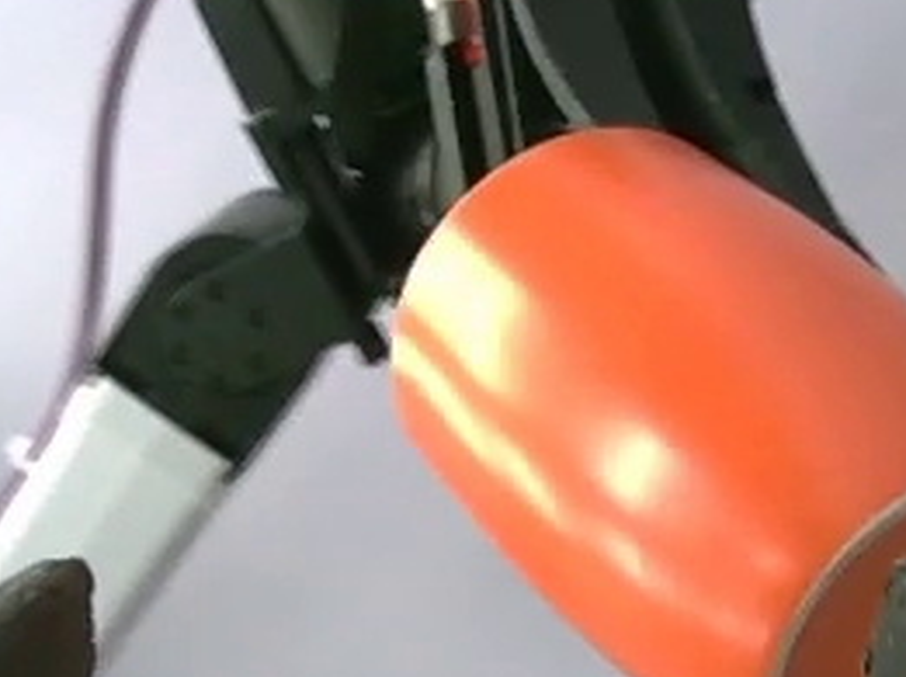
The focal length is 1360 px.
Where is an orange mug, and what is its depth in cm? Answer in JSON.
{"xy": [692, 411], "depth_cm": 19.1}
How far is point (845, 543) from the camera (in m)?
0.175
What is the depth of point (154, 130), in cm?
72.0
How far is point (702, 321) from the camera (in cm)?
19.9
